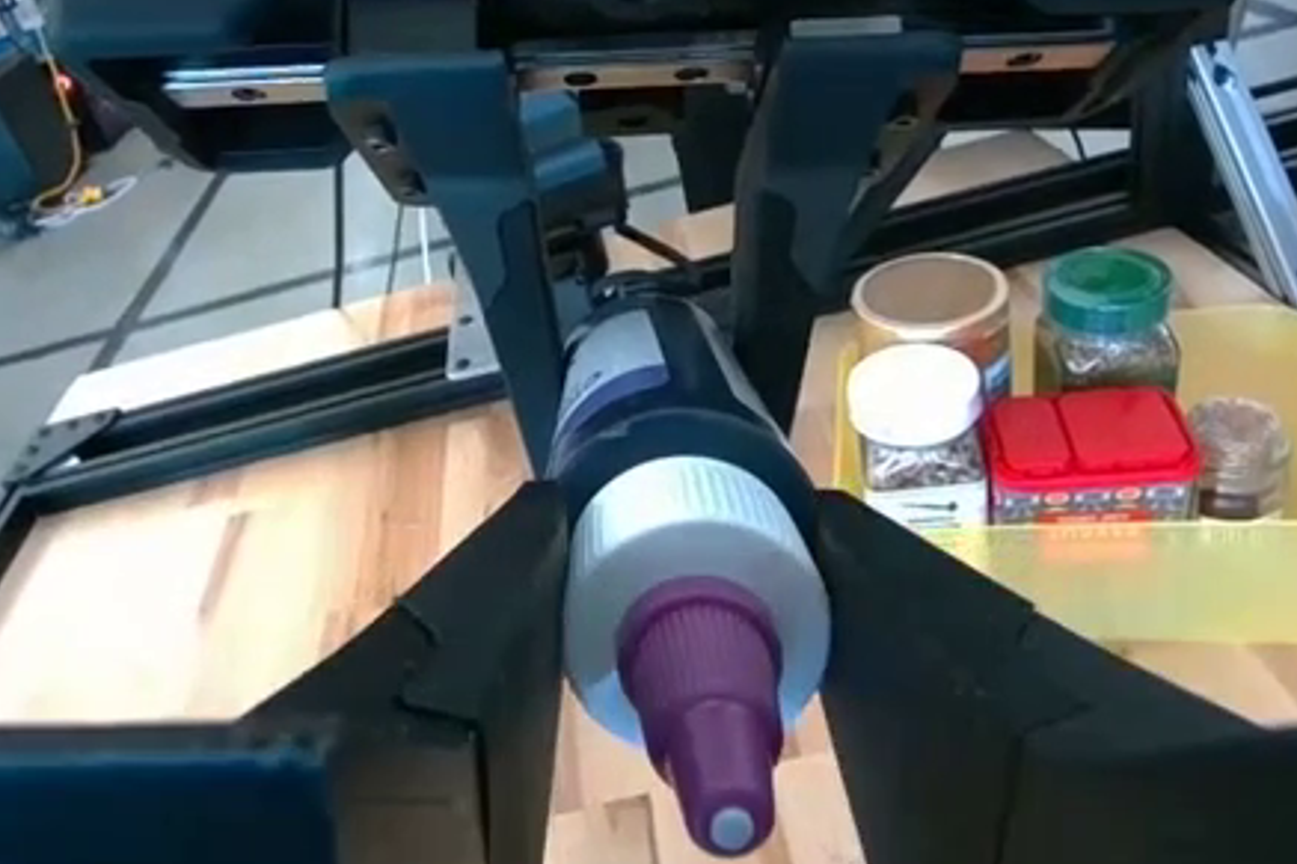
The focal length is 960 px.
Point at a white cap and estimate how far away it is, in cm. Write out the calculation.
Pixel: (915, 390)
Edges: (847, 396), (980, 396)
Apparent size = 980 - 847 = 133 px
Actual size ≈ 4.4 cm
Depth = focal length * actual size / apparent size = 960 * 4.4 / 133 = 31.8 cm
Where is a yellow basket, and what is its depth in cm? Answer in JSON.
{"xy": [1218, 583], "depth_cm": 32.4}
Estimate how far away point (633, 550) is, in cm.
9.2
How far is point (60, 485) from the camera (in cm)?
59.8
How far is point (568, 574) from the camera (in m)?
0.094
